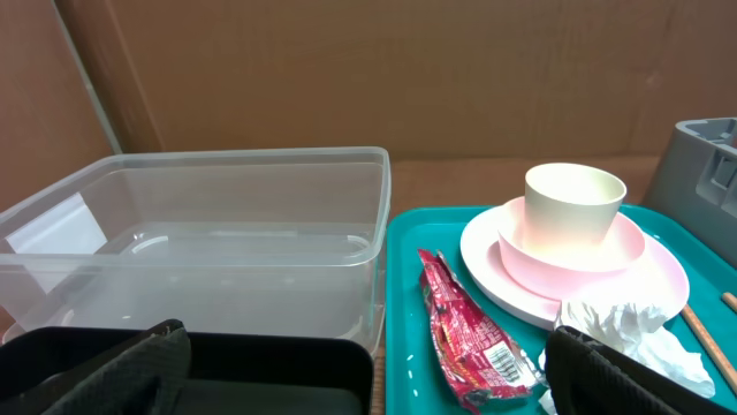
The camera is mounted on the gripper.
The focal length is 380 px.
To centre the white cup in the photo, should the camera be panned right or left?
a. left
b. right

b.

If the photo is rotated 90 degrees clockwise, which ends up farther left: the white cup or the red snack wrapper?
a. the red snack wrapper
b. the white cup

a.

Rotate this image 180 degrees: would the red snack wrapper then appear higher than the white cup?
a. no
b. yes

b.

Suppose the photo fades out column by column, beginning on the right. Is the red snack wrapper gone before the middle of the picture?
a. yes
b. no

a.

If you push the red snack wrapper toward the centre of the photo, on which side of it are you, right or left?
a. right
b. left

a.

